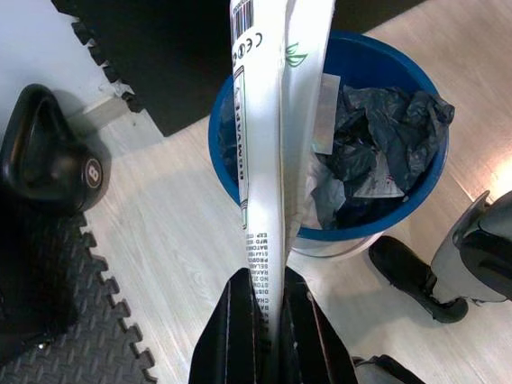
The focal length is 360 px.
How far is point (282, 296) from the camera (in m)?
0.08
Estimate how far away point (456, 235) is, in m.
0.39
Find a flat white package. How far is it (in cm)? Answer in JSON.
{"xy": [270, 135], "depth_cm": 8.0}
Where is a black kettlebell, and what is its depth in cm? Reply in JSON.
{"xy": [46, 150], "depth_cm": 67.3}
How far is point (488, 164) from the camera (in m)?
0.70
